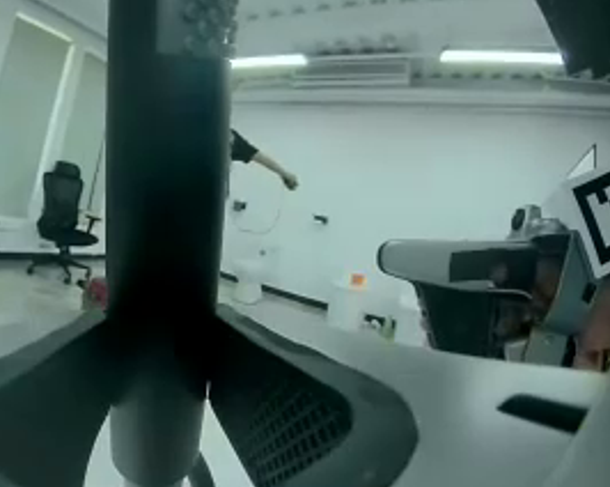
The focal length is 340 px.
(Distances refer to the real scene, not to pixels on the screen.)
Straight-line distance, pixel (69, 56) to pixel (257, 74): 2.5 metres.
Depth-wise, of pixel (257, 74) and pixel (69, 56), the nearer is pixel (69, 56).
Pixel (450, 212) lies at roughly 4.1 metres from the camera.
Of pixel (24, 263) and pixel (97, 267), the camera is farther from pixel (97, 267).
The distance between the camera and pixel (262, 28) comes out to 3.0 metres.
The depth of pixel (90, 10) is 2.5 metres.
distance from pixel (24, 263) to pixel (450, 212) is roughly 4.5 metres
